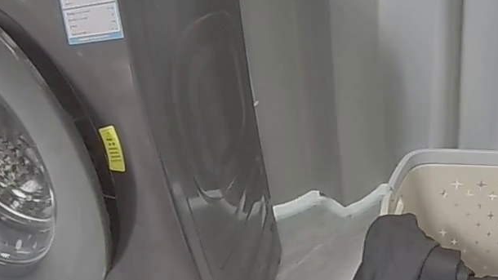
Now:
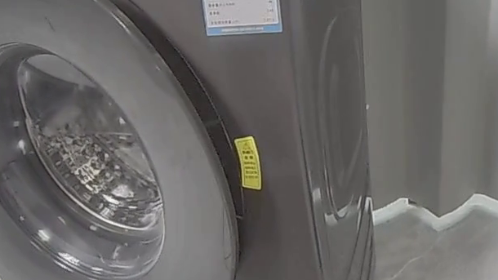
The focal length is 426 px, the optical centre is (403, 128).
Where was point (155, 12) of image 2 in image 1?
[31, 28]
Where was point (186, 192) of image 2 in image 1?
[63, 177]
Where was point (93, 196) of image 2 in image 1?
[4, 191]
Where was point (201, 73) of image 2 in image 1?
[69, 77]
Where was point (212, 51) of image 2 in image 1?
[75, 57]
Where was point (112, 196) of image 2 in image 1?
[20, 190]
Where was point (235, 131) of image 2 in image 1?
[98, 123]
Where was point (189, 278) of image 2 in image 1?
[77, 254]
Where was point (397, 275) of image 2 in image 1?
[302, 261]
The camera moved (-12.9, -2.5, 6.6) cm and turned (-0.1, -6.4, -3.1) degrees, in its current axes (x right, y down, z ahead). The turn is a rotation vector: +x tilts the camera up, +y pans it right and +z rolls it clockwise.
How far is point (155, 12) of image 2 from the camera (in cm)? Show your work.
Match in image 1: (31, 28)
Lens distortion: too large to triangulate
Estimated depth ≈ 32.7 cm
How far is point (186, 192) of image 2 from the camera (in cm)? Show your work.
Match in image 1: (63, 177)
Lens distortion: too large to triangulate
Estimated depth ≈ 35.7 cm
